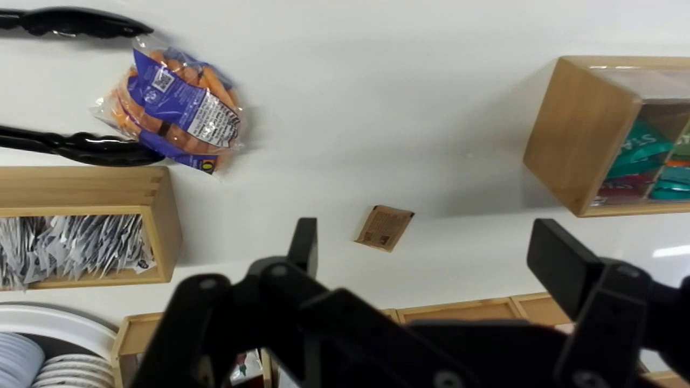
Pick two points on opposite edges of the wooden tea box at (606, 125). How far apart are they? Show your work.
True size: about 14.0 cm
Edges: (606, 56), (606, 216)
Apparent size = 216 - 56 = 160 px
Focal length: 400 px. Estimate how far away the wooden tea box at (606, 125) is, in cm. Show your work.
Distance = focal length * true size / apparent size = 400 * 14.0 / 160 = 35.0 cm
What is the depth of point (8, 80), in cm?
30.1
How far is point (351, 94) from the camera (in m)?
0.344
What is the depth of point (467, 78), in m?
0.352
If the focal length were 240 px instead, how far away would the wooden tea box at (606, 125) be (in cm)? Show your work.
Distance = focal length * true size / apparent size = 240 * 14.0 / 160 = 21.0 cm
